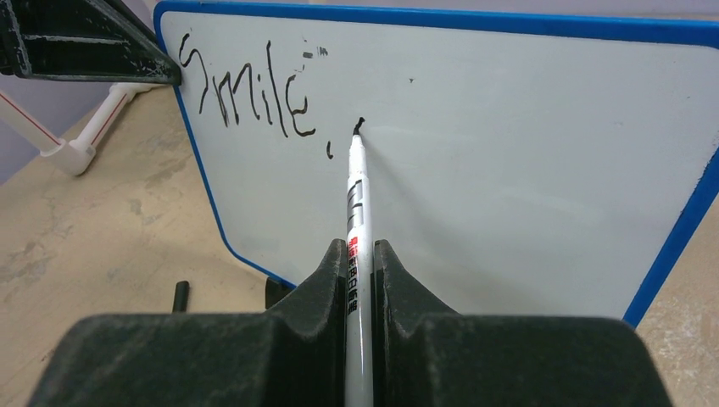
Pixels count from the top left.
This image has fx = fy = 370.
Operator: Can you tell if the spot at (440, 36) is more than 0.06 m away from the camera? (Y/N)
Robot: Y
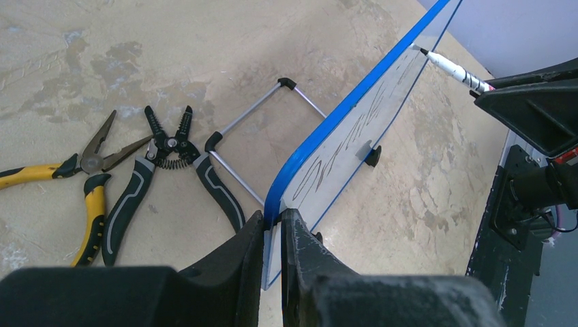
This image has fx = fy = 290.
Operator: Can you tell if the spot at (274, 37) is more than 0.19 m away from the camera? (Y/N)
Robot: Y
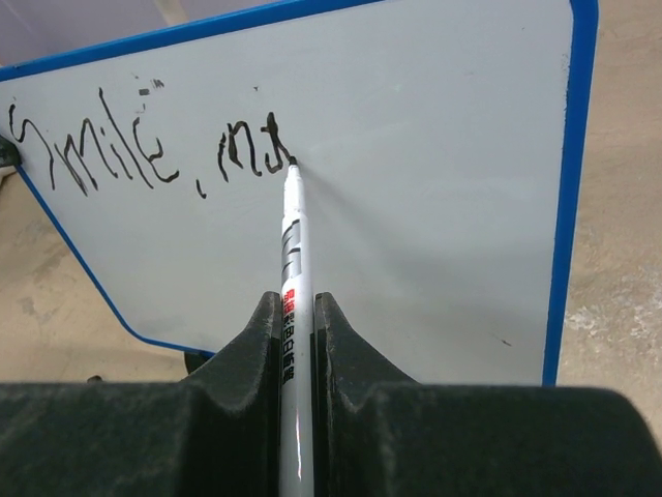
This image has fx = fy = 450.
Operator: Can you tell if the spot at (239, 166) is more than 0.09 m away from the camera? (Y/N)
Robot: Y
